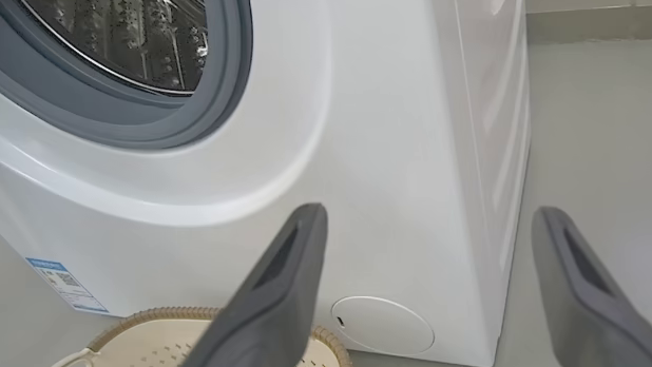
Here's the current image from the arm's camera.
**Is the point at (631, 325) at less than 140 mm from the camera? Yes or no?**
yes

**depth of the point at (626, 19)
Give it in mm. Answer in a sentence.**
In this image, the depth of the point at (626, 19) is roughly 873 mm.

**Tell me which of the point at (598, 300) and the point at (629, 39) is more distant from the lens. Answer in a sentence.**
Of the two, the point at (598, 300) and the point at (629, 39), the farther is the point at (629, 39).

**Where along the depth axis is the point at (253, 148), counting from the camera in mm? Tell me briefly.**
The point at (253, 148) is at a depth of 432 mm.

**Give the 3D distance separating the point at (407, 49) and the point at (629, 39). Give it in mm. Answer in a sentence.**
As the crow flies, the point at (407, 49) to the point at (629, 39) is 817 mm.

**i need the depth for the point at (407, 49)
Give it in mm. Answer in a sentence.**
By my estimate, the point at (407, 49) is 295 mm from the camera.

**Give me the depth of the point at (198, 154). Give it in mm. Answer in a sentence.**
From the viewpoint of this photo, the point at (198, 154) is 467 mm away.

**In three-dimensional space, how far apart are the point at (626, 19) and the point at (631, 325) in mm? Reply in plain English.**
Straight-line distance, the point at (626, 19) to the point at (631, 325): 1002 mm.

